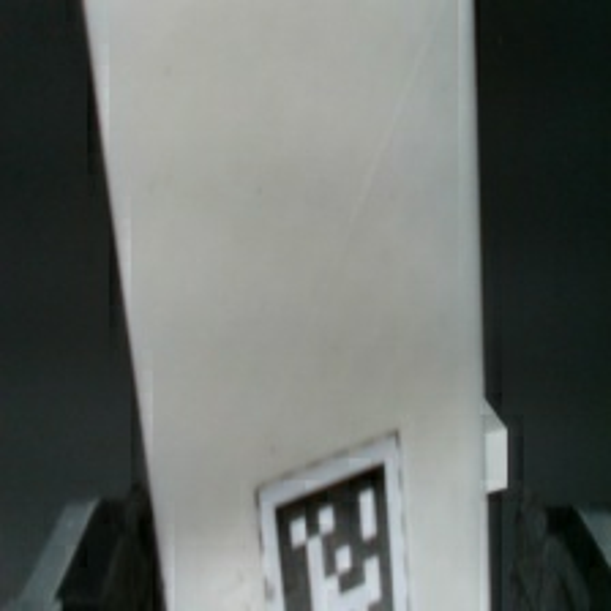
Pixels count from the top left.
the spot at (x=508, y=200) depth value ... 25.2 cm
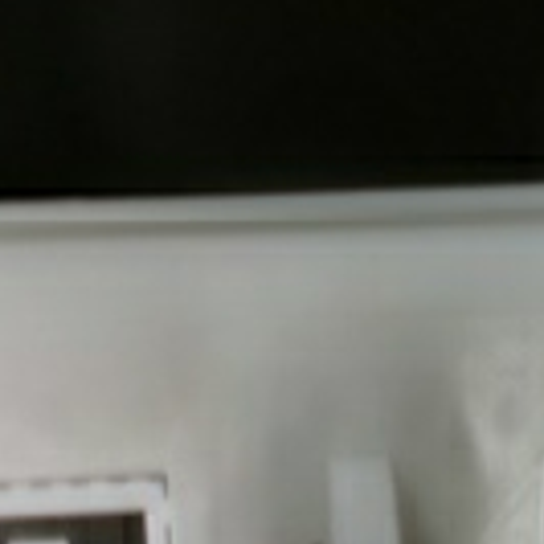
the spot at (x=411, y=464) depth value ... 7.7 cm
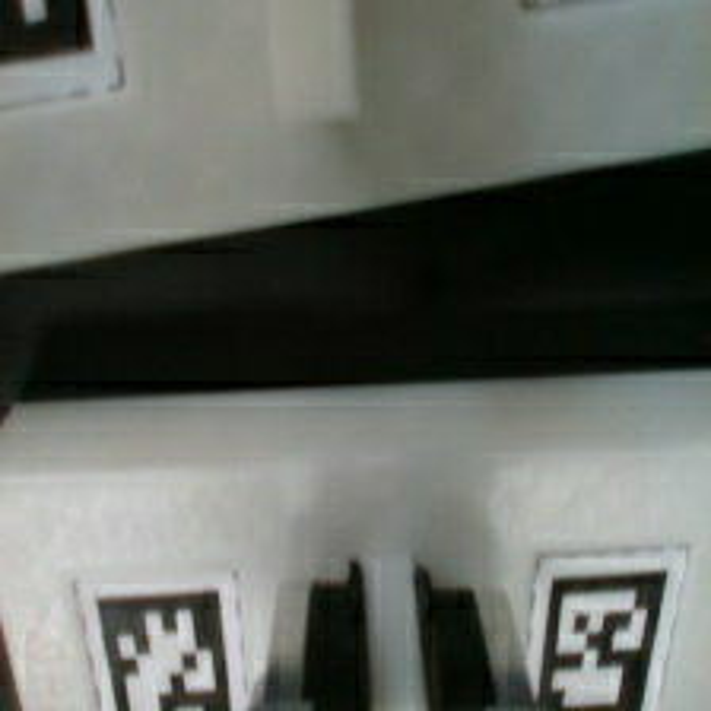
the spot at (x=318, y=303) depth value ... 8.3 cm
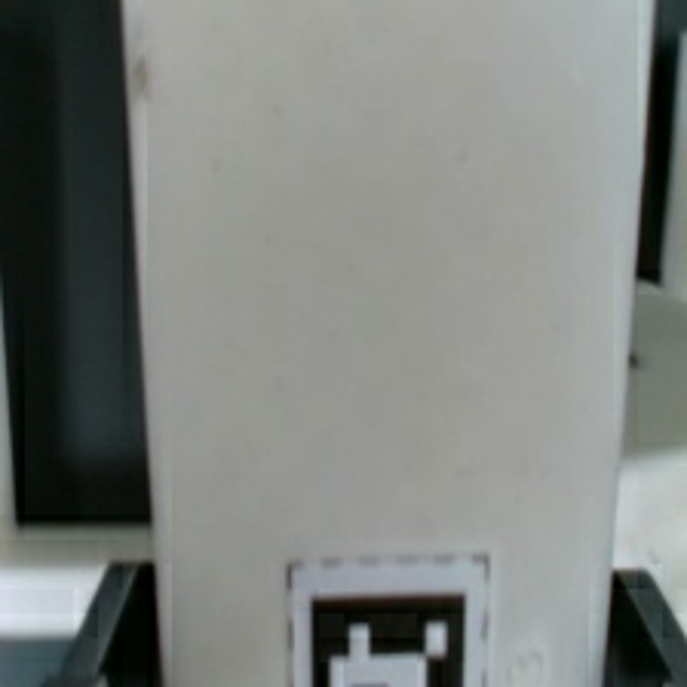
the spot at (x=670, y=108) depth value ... 25.3 cm
